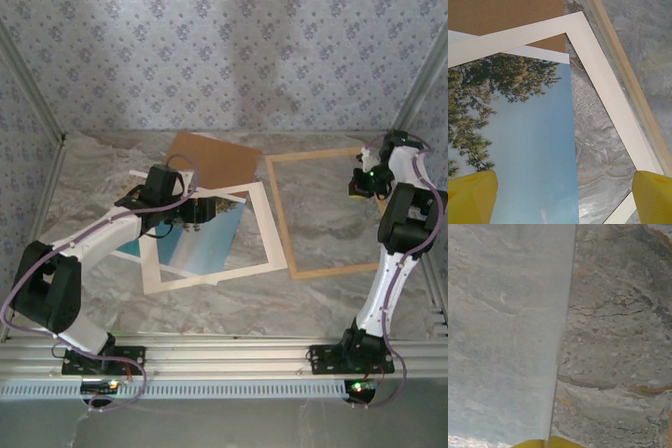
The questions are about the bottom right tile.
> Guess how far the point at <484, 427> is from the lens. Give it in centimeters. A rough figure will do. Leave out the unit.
15
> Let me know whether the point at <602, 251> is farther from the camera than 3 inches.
yes
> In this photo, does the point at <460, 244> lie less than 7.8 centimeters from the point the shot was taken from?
no
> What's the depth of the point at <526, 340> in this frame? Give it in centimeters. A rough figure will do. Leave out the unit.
13
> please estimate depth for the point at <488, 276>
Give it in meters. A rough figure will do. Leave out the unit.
0.13
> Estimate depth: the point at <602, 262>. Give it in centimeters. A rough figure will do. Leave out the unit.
11
